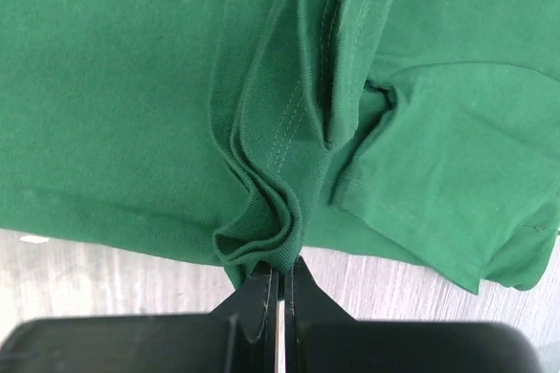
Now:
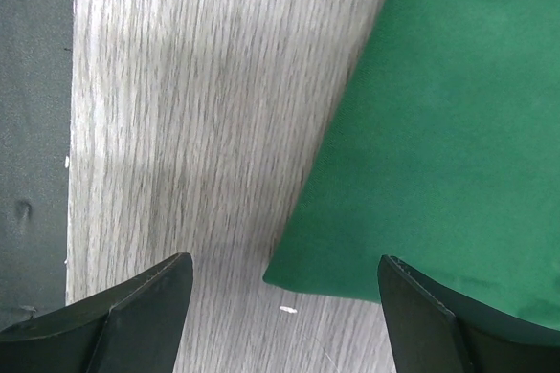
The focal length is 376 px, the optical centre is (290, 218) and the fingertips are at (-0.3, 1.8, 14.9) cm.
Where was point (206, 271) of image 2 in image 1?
out of view
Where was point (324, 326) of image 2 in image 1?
[86, 254]
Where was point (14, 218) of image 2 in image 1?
out of view
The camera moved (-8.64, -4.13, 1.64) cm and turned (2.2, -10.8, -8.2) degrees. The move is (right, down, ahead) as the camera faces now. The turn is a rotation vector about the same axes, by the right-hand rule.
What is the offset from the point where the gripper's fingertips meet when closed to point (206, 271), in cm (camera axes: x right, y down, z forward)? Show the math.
Same point in image 1: out of view, so can't triangulate
Estimated depth ≈ 16.4 cm
Right of the camera = (x - centre x) × depth / focal length = (206 - 290) × 16.4 / 376 = -3.7 cm
Down from the camera = (y - centre y) × depth / focal length = (271 - 218) × 16.4 / 376 = 2.3 cm
From the fingertips = (right, down, depth) - fingertips = (-3.7, 2.3, 16.4) - (-0.3, 1.8, 14.9) = (-3.4, 0.5, 1.5) cm
Is that point where the fingertips would close? maybe
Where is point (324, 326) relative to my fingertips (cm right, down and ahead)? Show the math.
Same point in image 1: (86, 254)
Lens distortion: small
Without the rotation = (86, 254) rotated by (-2.2, 10.8, 8.2) degrees = (166, 243)
Disparity in x = 166 - 324 = -158 px
Pixels from centre = 166 - 290 = -124 px
Depth = (focal length × move right - pixels from centre × move ahead) / disparity = (376 × (-8.64) - (-124) × 1.64) / (-158) = (-3248.64 - (-203.36)) / (-158) = -3045.28 / (-158) = 19.3 cm
Right of the camera = (x - centre x) × depth / focal length = (324 - 290) × 19.3 / 376 = 1.7 cm
Down from the camera = (y - centre y) × depth / focal length = (326 - 218) × 19.3 / 376 = 5.5 cm
From the fingertips = (right, down, depth) - fingertips = (1.7, 5.5, 19.3) - (-0.3, 1.8, 14.9) = (2.0, 3.7, 4.4) cm
Is that point where the fingertips would close? no
